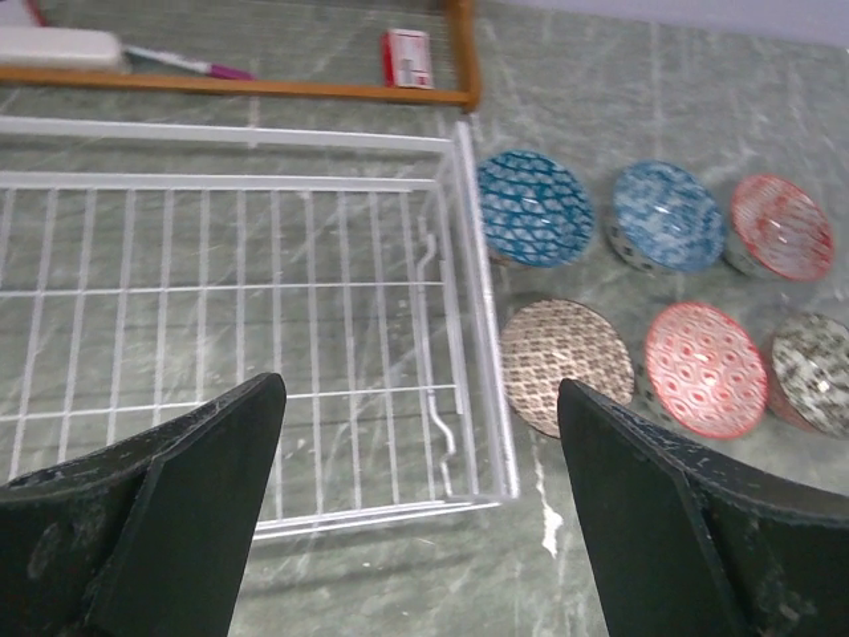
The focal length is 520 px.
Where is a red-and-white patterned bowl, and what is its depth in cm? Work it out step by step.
Pixel: (706, 372)
Edge pixels: (687, 427), (725, 315)
Size in the image = √((725 − 687)² + (427 − 315)²) = 118 px
True size ≈ 10.6 cm
Depth = focal length × true size / size in the image = 520 × 10.6 / 118 = 46.7 cm
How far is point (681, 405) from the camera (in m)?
0.470
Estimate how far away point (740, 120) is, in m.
0.640
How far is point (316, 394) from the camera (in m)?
0.412
